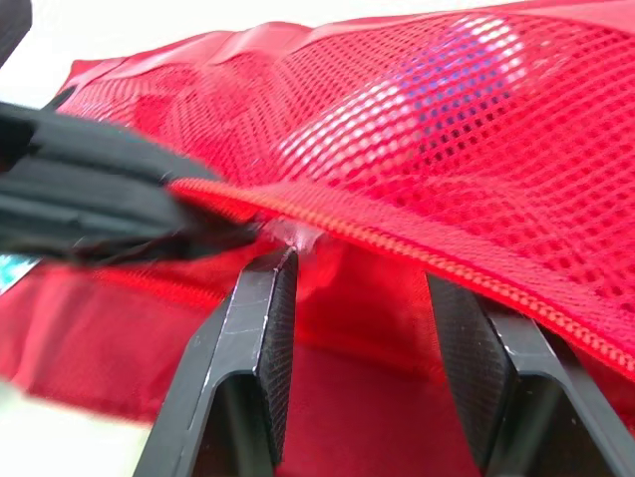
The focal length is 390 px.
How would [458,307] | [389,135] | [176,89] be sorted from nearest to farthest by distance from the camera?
[458,307] → [389,135] → [176,89]

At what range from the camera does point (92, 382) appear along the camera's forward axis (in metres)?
0.11

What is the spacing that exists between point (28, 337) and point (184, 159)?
8.8cm

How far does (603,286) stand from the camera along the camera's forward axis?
3.00 inches

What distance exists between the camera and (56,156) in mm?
94

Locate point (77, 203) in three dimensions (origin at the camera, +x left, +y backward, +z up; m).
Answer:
(0.056, -0.089, 0.008)

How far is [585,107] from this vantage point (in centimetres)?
10.2

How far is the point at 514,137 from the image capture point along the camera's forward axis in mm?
103

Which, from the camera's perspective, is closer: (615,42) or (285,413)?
(285,413)

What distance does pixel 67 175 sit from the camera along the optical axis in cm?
9.2

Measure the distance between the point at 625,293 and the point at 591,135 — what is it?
46mm

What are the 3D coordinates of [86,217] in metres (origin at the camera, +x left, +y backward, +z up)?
(0.053, -0.088, 0.005)

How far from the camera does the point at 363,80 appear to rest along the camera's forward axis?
0.12 meters

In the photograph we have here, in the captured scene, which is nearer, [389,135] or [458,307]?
[458,307]

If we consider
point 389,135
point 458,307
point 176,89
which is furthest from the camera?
point 176,89

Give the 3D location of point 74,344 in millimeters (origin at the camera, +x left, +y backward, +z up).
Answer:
(75, -118, -33)

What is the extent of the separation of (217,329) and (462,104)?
0.288ft

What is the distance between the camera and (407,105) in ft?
0.35

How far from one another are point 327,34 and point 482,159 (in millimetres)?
80

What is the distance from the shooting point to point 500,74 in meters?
0.11

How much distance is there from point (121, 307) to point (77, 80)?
135 mm

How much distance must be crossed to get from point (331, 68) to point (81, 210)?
92 mm

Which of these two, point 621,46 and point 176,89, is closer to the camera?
point 621,46
